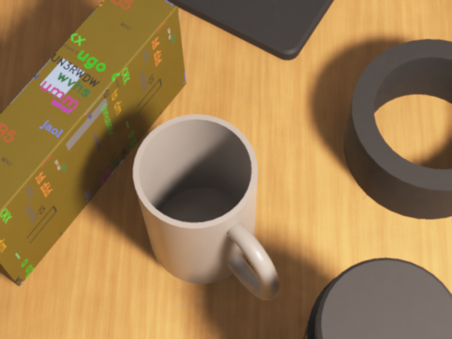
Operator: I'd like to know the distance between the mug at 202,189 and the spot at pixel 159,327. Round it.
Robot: 0.09 m
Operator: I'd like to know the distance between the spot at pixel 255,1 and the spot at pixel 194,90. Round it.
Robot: 0.08 m
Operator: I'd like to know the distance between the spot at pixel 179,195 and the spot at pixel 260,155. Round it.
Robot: 0.06 m
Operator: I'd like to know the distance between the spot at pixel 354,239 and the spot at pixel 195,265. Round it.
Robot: 0.11 m
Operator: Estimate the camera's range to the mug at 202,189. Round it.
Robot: 0.56 m
